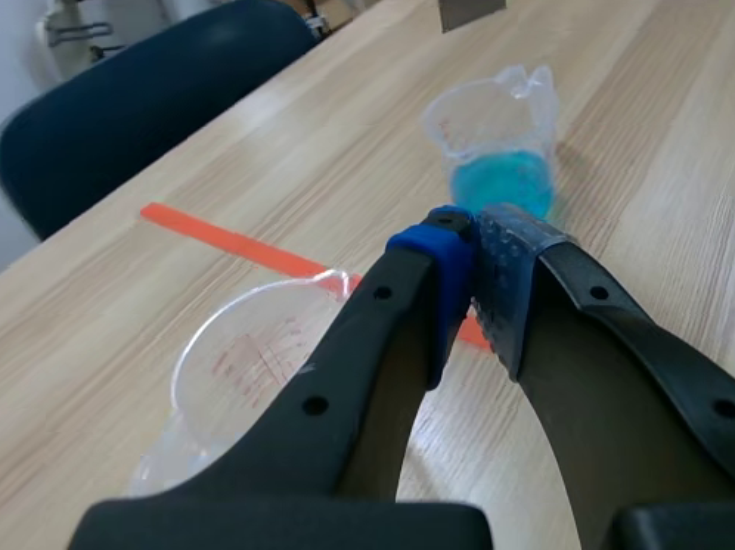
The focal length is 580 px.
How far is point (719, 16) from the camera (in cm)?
61.5
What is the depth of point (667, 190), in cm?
42.3
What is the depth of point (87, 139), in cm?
63.7
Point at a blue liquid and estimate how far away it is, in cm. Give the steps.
Pixel: (506, 177)
Opposite edges: (450, 176), (552, 186)
Span in pixels = √((552 − 450)² + (186 − 176)²) = 102 px
True span ≈ 7.3 cm
Depth = focal length × true span / span in pixels = 580 × 7.3 / 102 = 41.5 cm
